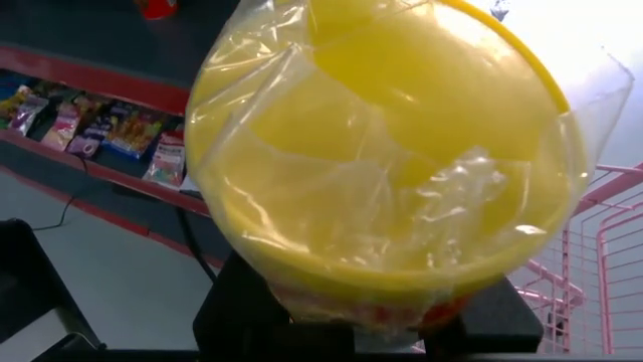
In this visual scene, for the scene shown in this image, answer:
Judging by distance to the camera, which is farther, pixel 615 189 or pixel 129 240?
pixel 129 240

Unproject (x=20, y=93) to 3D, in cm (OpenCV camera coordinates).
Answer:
(-101.8, -30.0, 112.6)

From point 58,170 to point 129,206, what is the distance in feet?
1.494

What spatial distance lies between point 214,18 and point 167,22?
8.2cm

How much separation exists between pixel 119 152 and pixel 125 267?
1.856ft

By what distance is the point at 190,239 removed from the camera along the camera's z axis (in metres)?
1.222

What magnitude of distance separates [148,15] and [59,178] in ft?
4.193

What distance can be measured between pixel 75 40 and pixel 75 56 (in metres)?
0.056

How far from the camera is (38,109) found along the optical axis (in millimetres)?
1080

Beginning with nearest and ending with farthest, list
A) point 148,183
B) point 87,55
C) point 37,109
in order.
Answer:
point 87,55 < point 148,183 < point 37,109

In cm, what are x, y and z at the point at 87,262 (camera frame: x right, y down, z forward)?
(-92.8, 32.8, 132.2)

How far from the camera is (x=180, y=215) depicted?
126.6cm

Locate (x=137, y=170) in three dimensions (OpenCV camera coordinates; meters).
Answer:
(-0.507, -0.030, 0.917)

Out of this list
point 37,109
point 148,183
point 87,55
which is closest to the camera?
point 87,55

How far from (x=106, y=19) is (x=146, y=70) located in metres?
0.210

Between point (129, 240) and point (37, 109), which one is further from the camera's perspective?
point (129, 240)

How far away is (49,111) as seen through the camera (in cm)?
110.5

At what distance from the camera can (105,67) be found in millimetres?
497

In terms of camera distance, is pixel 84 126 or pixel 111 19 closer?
pixel 111 19

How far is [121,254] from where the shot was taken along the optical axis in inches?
51.81

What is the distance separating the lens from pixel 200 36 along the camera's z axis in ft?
1.687

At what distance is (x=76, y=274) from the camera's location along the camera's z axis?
1307mm

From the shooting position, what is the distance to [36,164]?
1.518 meters
